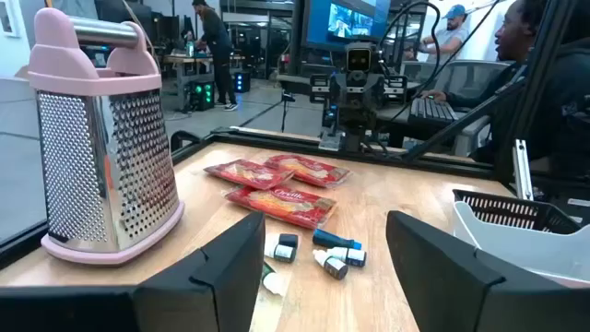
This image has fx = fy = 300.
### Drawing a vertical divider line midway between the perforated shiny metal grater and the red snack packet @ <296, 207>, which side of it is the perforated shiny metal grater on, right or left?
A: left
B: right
A

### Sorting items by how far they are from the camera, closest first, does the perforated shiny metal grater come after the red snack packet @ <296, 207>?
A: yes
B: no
B

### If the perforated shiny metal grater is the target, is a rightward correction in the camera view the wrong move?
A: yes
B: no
A

